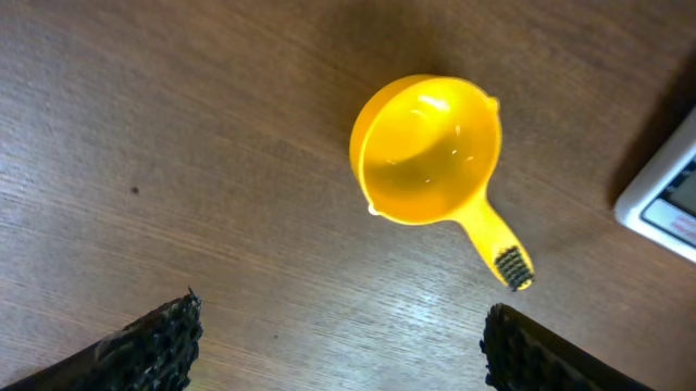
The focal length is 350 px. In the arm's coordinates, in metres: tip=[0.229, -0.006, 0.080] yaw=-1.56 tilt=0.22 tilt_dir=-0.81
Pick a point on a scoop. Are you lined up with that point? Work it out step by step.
Scoop: at (426, 129)
Spot straight below the gripper: (318, 208)
Gap right in the image ~ 0.053 m
Gap up in the image ~ 0.039 m
Image right, in the arm's axes = (cos(yaw), sin(yaw)) = (cos(-1.56), sin(-1.56)) = (0.011, -1.000)
Image up, in the arm's axes = (-sin(yaw), cos(yaw)) = (1.000, 0.011)
Move = gap right * image right + gap up * image up = 0.053 * (0.011, -1.000) + 0.039 * (1.000, 0.011) = (0.040, -0.053) m
Goal = tip + move = (0.229, -0.006) + (0.040, -0.053) = (0.269, -0.059) m
Distance to move = sqrt(0.040**2 + (-0.053)**2) = 0.066 m
Lined up (within 0.02 m)? 0.066 >= 0.02, so no
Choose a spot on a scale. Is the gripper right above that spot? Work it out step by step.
Scale: at (656, 204)
Spot straight below the gripper: (318, 208)
Gap right in the image ~ 0.186 m
Gap up in the image ~ -0.001 m
Image right, in the arm's axes = (cos(yaw), sin(yaw)) = (cos(-1.56), sin(-1.56)) = (0.011, -1.000)
Image up, in the arm's axes = (-sin(yaw), cos(yaw)) = (1.000, 0.011)
Move = gap right * image right + gap up * image up = 0.186 * (0.011, -1.000) + (-0.001) * (1.000, 0.011) = (0.001, -0.186) m
Goal = tip + move = (0.229, -0.006) + (0.001, -0.186) = (0.230, -0.192) m
Distance to move = sqrt(0.001**2 + (-0.186)**2) = 0.186 m
Lined up (within 0.02 m)? 0.186 >= 0.02, so no
